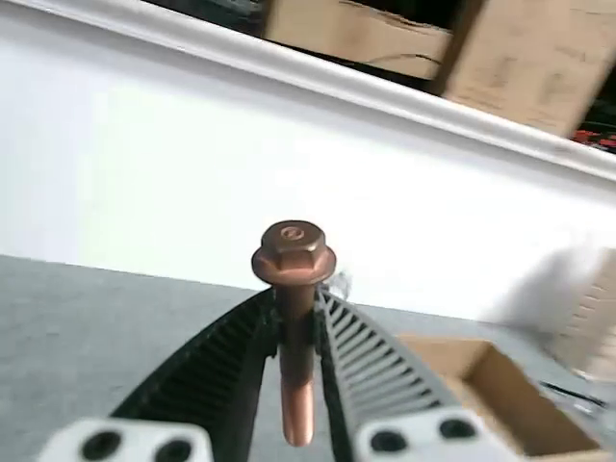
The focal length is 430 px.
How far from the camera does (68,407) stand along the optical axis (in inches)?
12.03

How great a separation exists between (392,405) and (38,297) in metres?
0.424

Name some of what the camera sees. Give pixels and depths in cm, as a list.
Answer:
- copper-coloured metal bolt (297, 366): 13.3 cm

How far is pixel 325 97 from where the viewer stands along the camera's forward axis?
1.495ft

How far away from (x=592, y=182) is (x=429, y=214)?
0.219 m

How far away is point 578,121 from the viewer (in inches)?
21.61

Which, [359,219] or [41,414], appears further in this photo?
[359,219]

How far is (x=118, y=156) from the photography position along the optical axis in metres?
0.438

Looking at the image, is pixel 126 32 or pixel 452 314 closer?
pixel 126 32

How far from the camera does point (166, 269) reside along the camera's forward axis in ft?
1.624

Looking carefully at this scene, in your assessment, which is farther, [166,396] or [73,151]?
[73,151]

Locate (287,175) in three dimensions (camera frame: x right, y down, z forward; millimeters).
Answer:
(-23, -61, 482)

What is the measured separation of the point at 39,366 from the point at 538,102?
580mm

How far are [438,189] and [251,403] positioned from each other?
18.57 inches

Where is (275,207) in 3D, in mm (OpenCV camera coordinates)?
(-36, -27, 495)

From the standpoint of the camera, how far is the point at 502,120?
1.549 ft

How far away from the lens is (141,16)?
388 millimetres

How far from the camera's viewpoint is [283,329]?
0.121 meters
